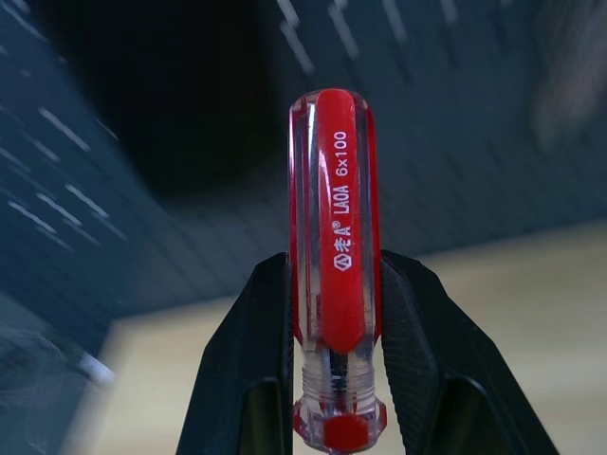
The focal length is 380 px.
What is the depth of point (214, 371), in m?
0.063
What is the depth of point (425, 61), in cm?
18.6
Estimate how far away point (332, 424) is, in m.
0.084
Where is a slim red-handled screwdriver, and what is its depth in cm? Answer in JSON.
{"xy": [334, 257], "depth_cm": 8.5}
